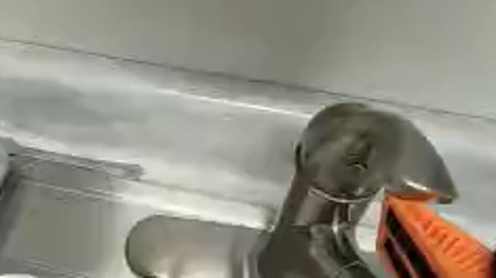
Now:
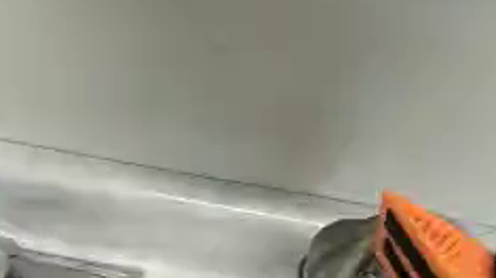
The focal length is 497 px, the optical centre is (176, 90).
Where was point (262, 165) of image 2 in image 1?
[262, 59]
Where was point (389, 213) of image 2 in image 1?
moved
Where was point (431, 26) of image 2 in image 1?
out of view
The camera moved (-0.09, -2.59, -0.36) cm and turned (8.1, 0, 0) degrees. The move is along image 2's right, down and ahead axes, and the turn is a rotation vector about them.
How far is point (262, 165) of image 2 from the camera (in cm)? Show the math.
Match in image 1: (262, 59)
Lens distortion: small
With the camera's turn undone = (262, 59) rotated by (-8.1, 0, 0) degrees = (262, 129)
Shift in y = 129 - 165 = -36 px
Pixels from centre = 129 - 90 = 39 px
Depth = (focal length · move down - pixels from centre · move ahead) / shift = (497 · (-2.59) - 39 · (-0.36)) / (-36) = (-1287.23 - (-14.04)) / (-36) = -1273.19 / (-36) = 35.4 cm
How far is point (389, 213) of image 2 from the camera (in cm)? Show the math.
Match in image 1: it moved, so can't triangulate
Depth ≈ 16.9 cm
